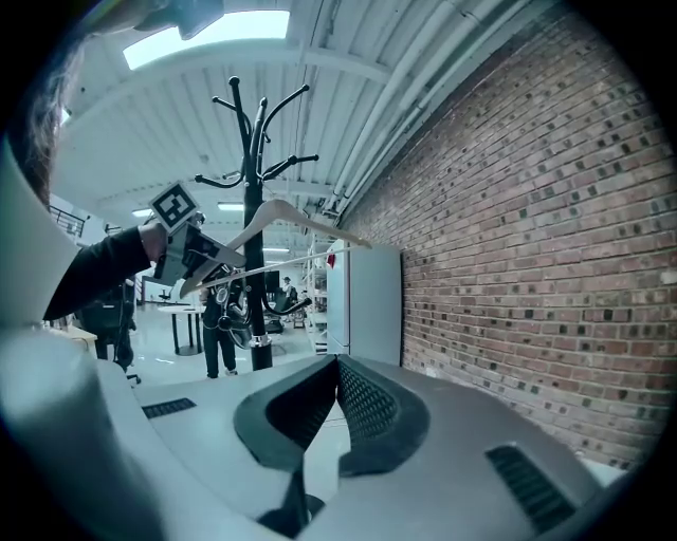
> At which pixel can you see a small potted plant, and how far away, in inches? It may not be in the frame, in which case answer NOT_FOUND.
NOT_FOUND
> Locate a rack with one point. It may not be in the frame, in which case answer NOT_FOUND.
(x=252, y=208)
